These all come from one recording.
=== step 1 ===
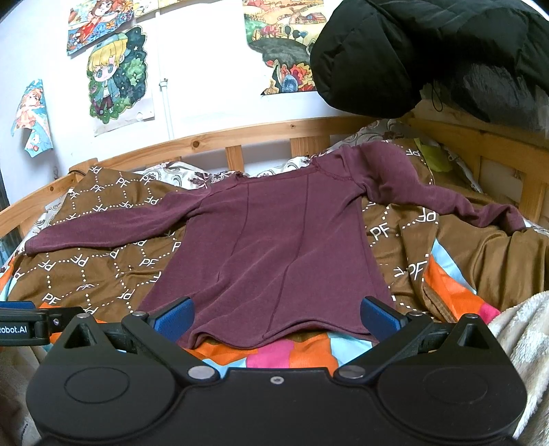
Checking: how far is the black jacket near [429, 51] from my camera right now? 320 millimeters
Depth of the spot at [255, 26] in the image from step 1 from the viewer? 583 millimeters
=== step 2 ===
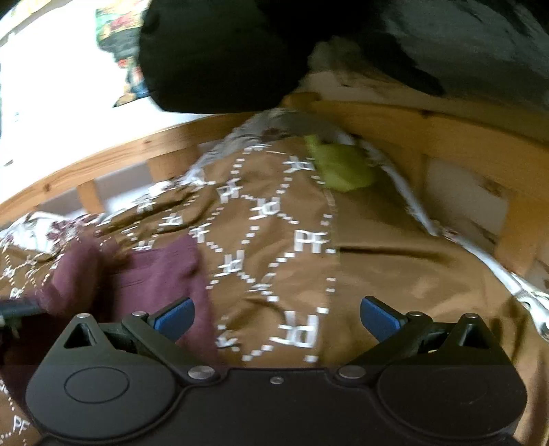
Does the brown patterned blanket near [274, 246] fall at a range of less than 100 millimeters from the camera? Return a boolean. false
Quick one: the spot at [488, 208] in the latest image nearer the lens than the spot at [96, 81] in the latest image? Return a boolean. true
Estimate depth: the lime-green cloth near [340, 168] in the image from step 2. 314 millimeters
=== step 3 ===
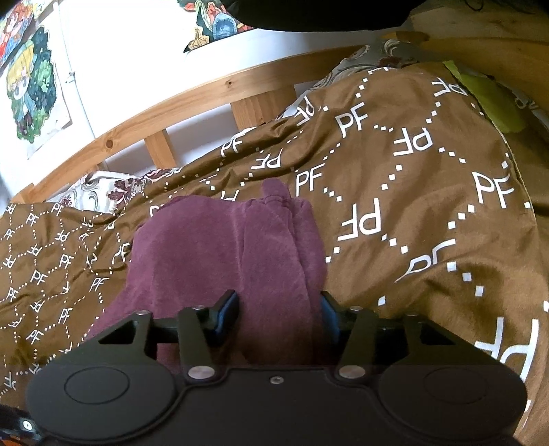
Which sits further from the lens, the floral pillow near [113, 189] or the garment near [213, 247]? the floral pillow
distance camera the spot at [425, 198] 136 millimeters
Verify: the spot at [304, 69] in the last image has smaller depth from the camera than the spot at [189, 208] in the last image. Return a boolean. false
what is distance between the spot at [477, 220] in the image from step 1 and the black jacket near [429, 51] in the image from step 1 322 millimeters
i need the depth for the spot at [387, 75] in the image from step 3 184 millimeters
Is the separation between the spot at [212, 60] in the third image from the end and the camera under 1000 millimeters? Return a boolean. true
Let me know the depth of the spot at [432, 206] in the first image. 335 millimeters
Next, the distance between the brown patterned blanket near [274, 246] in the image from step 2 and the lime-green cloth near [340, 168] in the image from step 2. 143 millimeters
